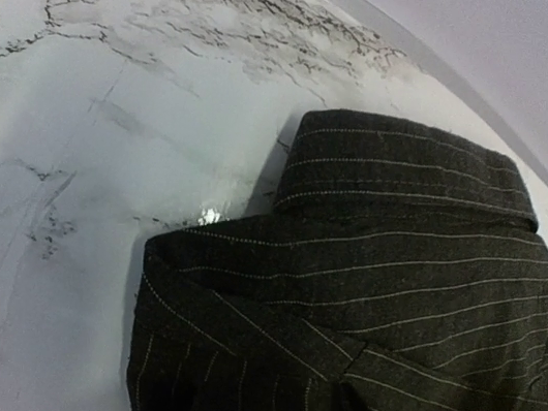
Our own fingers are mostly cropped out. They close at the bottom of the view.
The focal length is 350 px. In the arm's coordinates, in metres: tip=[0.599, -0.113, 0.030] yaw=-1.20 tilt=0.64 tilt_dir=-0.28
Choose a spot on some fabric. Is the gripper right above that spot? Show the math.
Fabric: pixel (391, 316)
Going straight down, the gripper lands at: (271, 400)
Gap right in the image ≈ 0.043 m
Gap up in the image ≈ 0.021 m
Image right, in the arm's axes = (cos(yaw), sin(yaw)) = (cos(-1.20), sin(-1.20)) = (0.362, -0.932)
Image up, in the arm's axes = (-sin(yaw), cos(yaw)) = (0.932, 0.362)
Move = gap right × image right + gap up × image up = 0.043 × (0.362, -0.932) + 0.021 × (0.932, 0.362) = (0.035, -0.032) m
New position = tip + move = (0.599, -0.113) + (0.035, -0.032) = (0.634, -0.145) m
Length of the move = √(0.035² + (-0.032)²) = 0.047 m
Lined up (within 0.02 m)? 0.047 ≥ 0.02, so no
